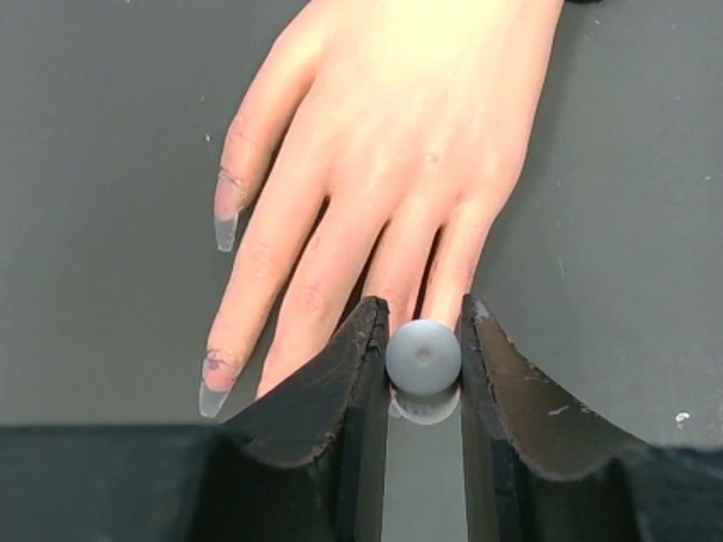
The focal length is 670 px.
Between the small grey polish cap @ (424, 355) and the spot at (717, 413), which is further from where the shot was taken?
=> spot at (717, 413)
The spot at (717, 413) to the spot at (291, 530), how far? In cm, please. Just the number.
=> 18.9
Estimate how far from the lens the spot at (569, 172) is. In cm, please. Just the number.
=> 21.8
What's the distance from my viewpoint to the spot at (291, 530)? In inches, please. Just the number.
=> 2.1
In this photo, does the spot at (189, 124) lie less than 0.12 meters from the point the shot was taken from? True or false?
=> False.
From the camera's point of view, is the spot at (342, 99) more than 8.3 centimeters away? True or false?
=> True.
